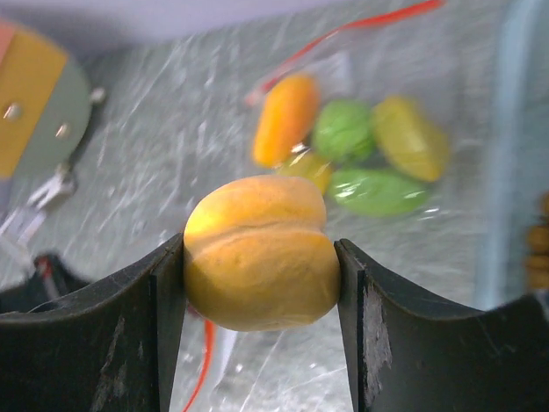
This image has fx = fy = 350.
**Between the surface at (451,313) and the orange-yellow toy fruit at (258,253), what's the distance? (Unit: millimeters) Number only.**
64

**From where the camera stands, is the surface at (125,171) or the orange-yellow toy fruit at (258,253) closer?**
orange-yellow toy fruit at (258,253)

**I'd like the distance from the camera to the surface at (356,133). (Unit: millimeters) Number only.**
346

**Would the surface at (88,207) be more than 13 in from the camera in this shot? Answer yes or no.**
yes

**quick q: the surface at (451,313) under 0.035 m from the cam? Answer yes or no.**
no

